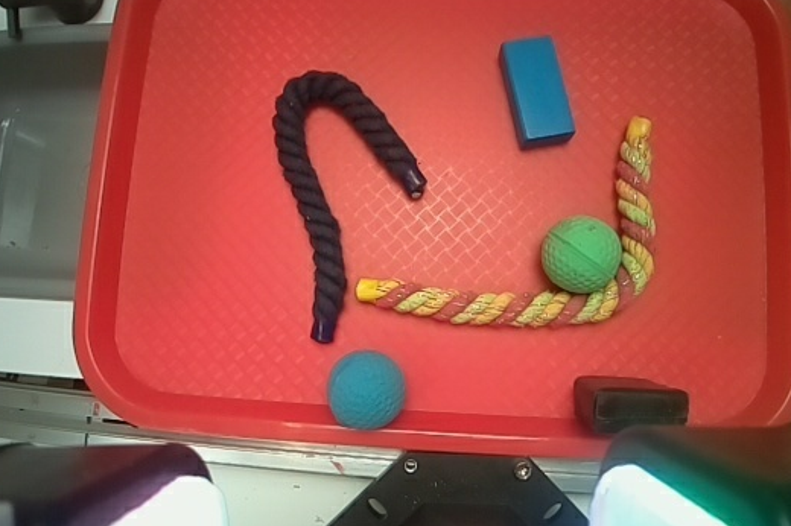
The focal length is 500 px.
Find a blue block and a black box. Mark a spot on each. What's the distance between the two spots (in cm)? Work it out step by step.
Blue block: pixel (537, 90), depth ≈ 28.5 cm
Black box: pixel (630, 403), depth ≈ 24.0 cm
Gap in the image plane ≈ 17.3 cm
Depth gap = 28.5 - 24.0 = 4.5 cm
Total distance = √(gap in the image plane² + depth gap²) = √(17.3² + 4.5²) = 17.9 cm
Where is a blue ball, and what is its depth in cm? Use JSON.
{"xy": [367, 388], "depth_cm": 25.5}
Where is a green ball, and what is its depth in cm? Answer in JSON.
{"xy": [583, 254], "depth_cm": 25.2}
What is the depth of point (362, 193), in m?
0.296
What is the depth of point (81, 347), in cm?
27.6
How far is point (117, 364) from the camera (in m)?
0.285
